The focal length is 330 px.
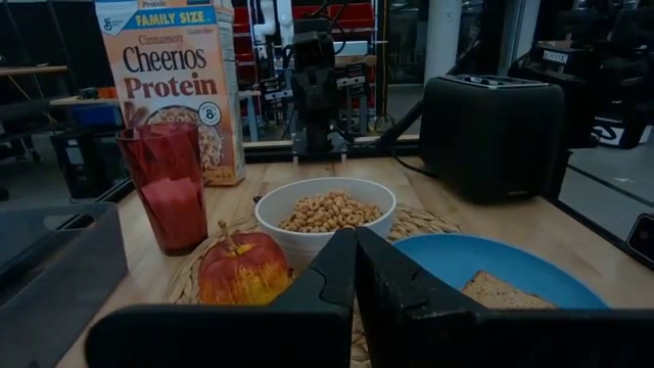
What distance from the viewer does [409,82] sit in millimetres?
5810

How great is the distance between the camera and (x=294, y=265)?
0.326 m

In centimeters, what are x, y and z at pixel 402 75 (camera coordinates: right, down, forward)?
(127.2, -195.8, 576.0)

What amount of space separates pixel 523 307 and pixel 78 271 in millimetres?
406

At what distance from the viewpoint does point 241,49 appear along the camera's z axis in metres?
3.296

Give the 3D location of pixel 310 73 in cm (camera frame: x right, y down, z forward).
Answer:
(-3.2, -19.4, 56.2)

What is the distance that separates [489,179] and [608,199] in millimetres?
2806

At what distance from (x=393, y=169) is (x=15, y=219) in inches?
23.37

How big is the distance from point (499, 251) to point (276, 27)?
2.658 metres

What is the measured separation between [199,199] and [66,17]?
4.363 metres

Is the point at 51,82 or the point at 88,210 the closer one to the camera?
the point at 88,210

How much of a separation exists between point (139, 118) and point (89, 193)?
2.858 metres

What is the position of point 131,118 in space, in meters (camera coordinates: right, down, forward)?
(-0.360, -0.126, 0.598)

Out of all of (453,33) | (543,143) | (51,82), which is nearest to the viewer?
(543,143)

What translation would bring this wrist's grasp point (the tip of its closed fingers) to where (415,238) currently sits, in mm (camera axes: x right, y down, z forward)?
(81, 35, 242)

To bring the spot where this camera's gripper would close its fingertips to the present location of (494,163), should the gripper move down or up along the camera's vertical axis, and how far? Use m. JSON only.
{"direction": "up", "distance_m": 0.056}

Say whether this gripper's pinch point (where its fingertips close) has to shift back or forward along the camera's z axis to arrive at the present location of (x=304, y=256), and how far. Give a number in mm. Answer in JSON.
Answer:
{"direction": "forward", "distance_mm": 200}

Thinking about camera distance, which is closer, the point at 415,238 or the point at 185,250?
the point at 415,238

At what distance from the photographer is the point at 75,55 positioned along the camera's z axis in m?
3.537

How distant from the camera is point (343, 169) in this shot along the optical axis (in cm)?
70.2

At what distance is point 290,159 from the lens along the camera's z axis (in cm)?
77.3

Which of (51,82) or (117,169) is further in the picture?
(51,82)

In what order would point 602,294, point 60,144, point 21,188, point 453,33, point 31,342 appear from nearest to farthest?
point 31,342 → point 602,294 → point 60,144 → point 21,188 → point 453,33

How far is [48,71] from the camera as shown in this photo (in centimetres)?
341.7

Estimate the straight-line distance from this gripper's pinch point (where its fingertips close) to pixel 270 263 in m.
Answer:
0.152

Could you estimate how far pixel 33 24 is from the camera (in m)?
3.433

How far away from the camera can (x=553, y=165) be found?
0.513 metres
